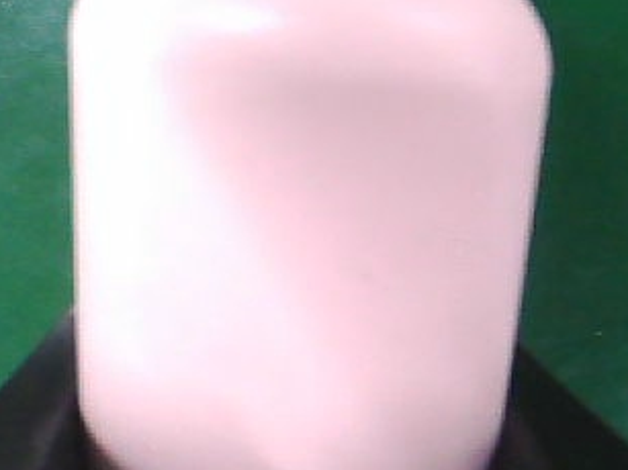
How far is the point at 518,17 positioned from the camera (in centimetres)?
8.7

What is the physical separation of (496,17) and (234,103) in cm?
2.4

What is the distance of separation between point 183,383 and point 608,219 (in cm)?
17.4

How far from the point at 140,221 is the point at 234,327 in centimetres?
1.2

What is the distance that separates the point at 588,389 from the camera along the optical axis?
258 millimetres

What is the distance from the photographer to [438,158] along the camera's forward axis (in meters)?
0.085

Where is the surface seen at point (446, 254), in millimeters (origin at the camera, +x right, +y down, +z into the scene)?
(12, 2, 89)

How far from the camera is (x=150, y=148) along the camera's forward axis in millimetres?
84

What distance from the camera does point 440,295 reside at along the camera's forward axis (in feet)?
0.293

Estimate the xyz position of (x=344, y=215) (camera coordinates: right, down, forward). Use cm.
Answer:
(0.3, -0.2, 8.6)

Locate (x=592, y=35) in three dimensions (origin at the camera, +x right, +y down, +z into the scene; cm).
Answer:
(6.3, -4.6, 23.0)

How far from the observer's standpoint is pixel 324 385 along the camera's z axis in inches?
3.54

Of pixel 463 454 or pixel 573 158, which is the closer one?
pixel 463 454

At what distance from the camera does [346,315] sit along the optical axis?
0.290 ft

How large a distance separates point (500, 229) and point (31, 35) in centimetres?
17.7

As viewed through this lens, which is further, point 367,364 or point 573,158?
point 573,158

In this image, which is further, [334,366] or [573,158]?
[573,158]

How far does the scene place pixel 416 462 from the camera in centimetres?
9.2

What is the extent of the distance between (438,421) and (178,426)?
23mm

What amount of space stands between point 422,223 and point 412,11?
1.8 cm

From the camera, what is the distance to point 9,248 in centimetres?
25.8
